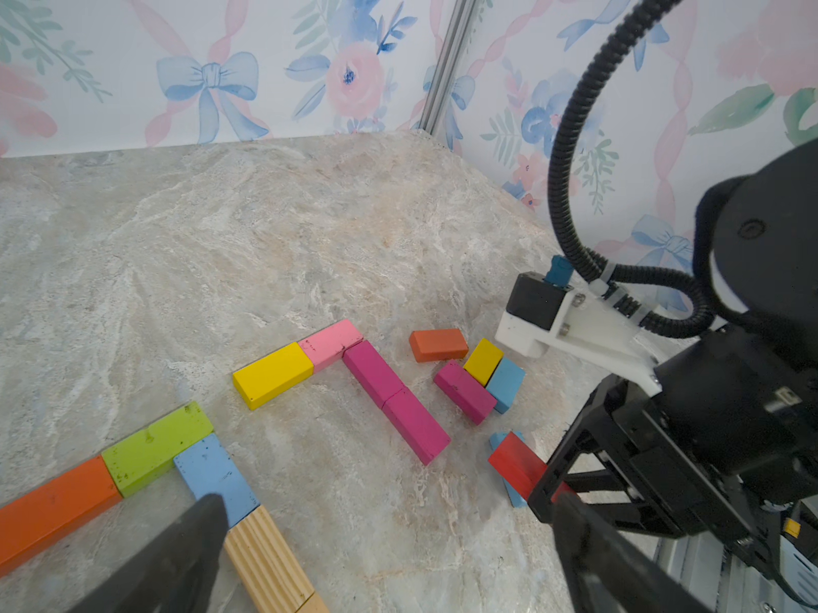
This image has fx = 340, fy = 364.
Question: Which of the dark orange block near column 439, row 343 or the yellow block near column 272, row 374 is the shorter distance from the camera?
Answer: the yellow block

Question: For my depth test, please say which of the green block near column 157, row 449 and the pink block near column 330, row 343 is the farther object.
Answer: the pink block

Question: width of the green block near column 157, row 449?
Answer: 31 mm

